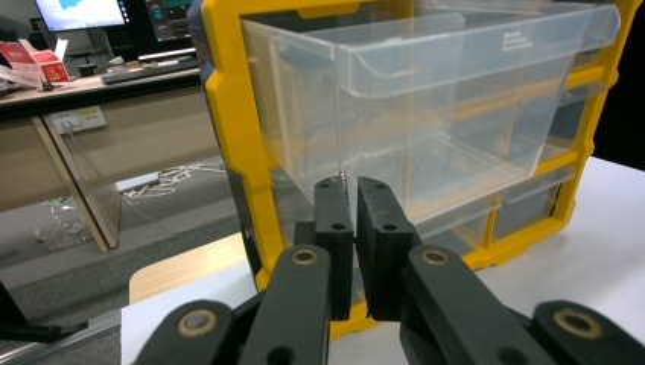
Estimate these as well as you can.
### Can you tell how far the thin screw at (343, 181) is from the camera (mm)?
That's 118mm.

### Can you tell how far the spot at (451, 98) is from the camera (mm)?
That's 135mm.

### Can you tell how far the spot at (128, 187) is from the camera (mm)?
That's 1782mm.

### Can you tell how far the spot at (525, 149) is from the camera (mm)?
That's 164mm.

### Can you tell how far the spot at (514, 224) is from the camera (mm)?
That's 401mm.

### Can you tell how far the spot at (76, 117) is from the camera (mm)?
That's 1140mm.

